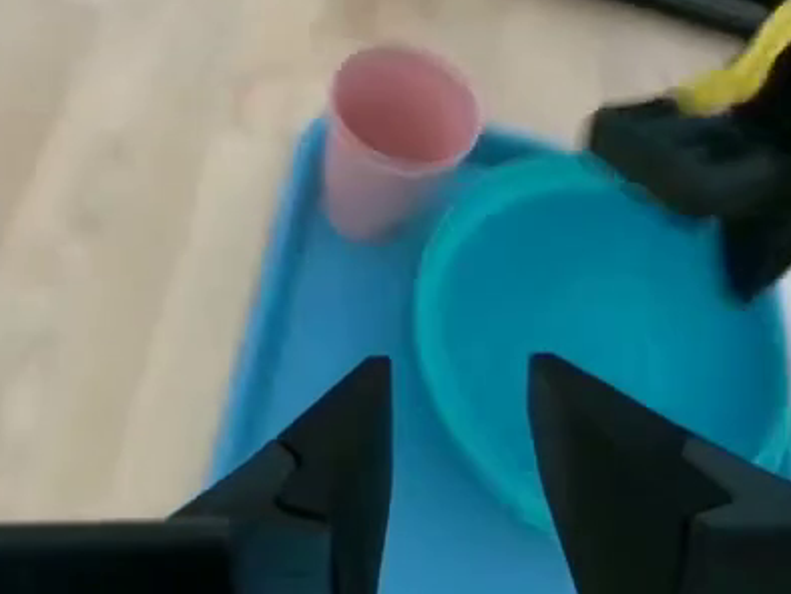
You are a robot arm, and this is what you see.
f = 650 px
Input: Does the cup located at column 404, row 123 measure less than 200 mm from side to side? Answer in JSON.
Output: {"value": true}
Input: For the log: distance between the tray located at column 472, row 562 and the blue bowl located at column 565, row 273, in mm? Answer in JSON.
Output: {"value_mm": 190}
